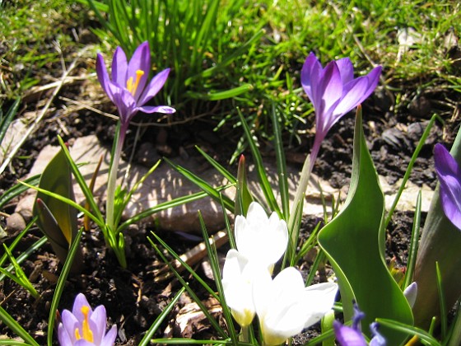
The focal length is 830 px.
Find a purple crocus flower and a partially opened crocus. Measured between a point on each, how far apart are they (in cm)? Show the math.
Purple crocus flower: pixel (329, 107), depth ≈ 45.4 cm
Partially opened crocus: pixel (128, 106), depth ≈ 47.7 cm
Difference across the image ≈ 11.4 cm
Depth difference = 47.7 − 45.4 = 2.3 cm
Straight-line distance = √(difference across the image² + depth difference²) = √(11.4² + 2.3²) = 11.6 cm
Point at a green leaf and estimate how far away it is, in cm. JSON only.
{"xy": [58, 208], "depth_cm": 48.5}
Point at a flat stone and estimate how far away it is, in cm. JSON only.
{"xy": [180, 185], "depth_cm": 57.0}
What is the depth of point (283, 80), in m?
0.609
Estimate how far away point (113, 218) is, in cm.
49.4
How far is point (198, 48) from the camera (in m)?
0.599
